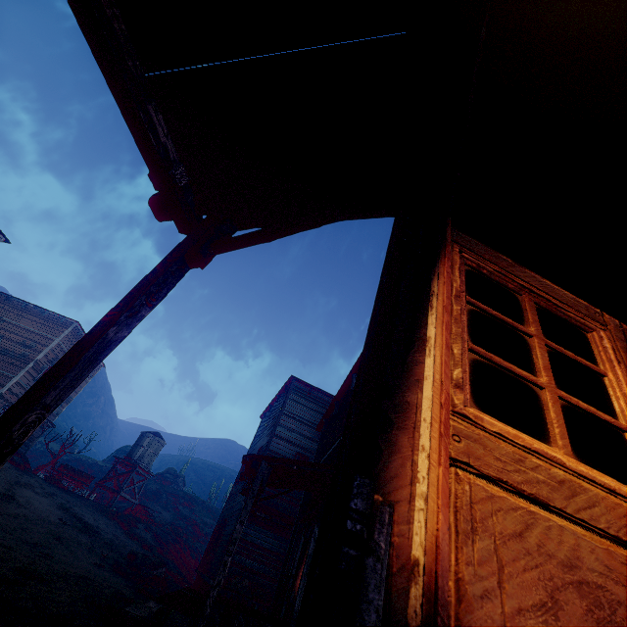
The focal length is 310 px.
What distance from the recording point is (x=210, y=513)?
42.3 meters

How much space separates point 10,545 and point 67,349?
75.1 feet

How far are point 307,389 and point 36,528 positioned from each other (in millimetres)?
14098

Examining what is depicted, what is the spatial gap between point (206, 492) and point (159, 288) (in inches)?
3124

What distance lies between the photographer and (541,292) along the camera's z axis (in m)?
1.81

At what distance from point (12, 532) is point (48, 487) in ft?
42.4

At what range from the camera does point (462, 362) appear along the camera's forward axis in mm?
1247

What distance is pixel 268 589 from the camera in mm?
13547

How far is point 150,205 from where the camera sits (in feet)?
9.29

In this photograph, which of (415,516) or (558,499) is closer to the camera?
(415,516)

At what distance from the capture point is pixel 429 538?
0.77 metres

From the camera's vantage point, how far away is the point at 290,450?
17156mm

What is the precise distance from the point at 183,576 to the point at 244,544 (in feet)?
46.4

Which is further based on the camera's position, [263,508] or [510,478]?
[263,508]

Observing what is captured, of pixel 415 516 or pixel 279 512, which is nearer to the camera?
pixel 415 516

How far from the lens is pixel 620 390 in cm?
156

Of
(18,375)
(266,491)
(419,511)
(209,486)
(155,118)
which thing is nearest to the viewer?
(419,511)

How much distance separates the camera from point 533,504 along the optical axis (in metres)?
1.00

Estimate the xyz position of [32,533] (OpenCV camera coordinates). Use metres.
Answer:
(-12.04, 9.43, 13.45)

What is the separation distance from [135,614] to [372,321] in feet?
28.0

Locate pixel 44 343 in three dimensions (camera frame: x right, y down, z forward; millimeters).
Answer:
(-23241, 2582, 27094)

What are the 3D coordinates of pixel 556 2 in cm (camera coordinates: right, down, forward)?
(177, -226, 227)

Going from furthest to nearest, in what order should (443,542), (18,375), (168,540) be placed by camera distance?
1. (168,540)
2. (18,375)
3. (443,542)
